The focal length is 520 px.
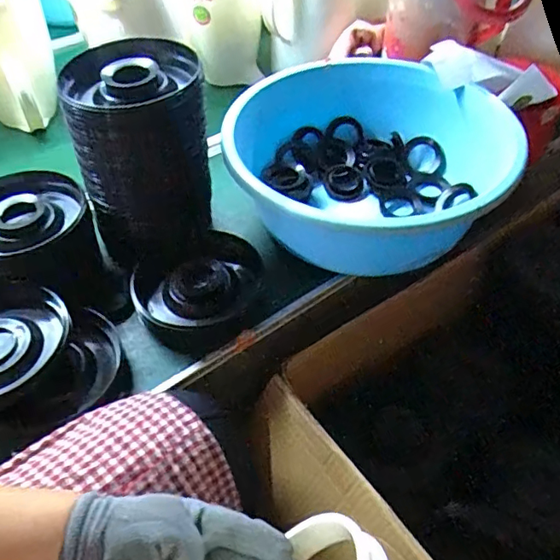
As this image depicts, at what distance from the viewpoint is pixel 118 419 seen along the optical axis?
1.598 feet

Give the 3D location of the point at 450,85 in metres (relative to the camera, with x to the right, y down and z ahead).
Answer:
(0.245, -0.279, 0.750)

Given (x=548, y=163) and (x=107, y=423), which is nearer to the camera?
(x=107, y=423)

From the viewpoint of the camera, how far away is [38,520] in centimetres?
36.2

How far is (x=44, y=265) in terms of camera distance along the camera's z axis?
68.0 cm

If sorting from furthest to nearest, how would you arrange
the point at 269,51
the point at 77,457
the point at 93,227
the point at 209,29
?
the point at 269,51, the point at 209,29, the point at 93,227, the point at 77,457

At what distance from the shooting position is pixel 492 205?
0.574 metres

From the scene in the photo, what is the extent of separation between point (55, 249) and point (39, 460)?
0.985 ft

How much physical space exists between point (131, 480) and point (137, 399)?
0.089 metres

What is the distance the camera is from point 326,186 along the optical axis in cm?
79.2

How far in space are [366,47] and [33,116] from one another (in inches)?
26.01

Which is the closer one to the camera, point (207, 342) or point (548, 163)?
point (207, 342)

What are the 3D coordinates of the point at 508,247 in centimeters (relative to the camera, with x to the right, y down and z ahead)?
(33.3, -4.8, 76.1)

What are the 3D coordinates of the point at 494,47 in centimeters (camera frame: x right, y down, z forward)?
(40.1, -43.5, 97.5)

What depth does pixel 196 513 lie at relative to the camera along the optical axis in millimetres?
397

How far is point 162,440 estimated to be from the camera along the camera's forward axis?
469 mm

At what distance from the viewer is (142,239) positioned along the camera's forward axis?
0.720 meters

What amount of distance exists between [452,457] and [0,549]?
551 millimetres

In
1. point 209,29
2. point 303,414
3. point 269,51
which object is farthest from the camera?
point 269,51

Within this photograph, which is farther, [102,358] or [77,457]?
[102,358]

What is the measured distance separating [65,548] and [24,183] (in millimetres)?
473

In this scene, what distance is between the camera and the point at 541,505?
66.1 cm

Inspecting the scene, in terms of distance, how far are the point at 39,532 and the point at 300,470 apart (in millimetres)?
292
